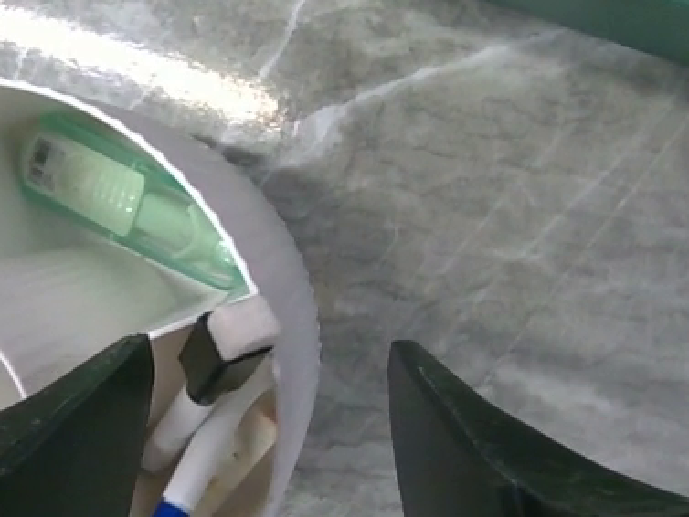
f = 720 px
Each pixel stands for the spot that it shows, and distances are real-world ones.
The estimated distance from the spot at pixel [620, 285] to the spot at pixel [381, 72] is 10.3 cm.
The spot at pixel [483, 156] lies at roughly 23.6 cm from the camera.
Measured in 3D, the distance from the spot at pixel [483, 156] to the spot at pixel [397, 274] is 4.7 cm.
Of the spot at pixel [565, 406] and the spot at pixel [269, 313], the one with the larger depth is the spot at pixel [565, 406].
